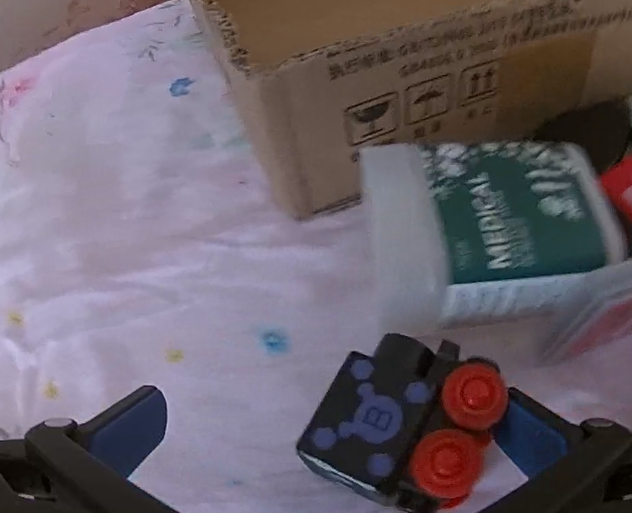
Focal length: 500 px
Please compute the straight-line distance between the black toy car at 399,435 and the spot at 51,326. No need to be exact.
148 millimetres
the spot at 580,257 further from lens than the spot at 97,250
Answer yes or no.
No
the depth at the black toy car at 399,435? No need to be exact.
128 millimetres
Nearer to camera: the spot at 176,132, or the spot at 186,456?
The spot at 186,456
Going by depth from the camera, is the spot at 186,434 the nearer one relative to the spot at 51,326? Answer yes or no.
Yes
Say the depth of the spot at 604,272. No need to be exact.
119 millimetres
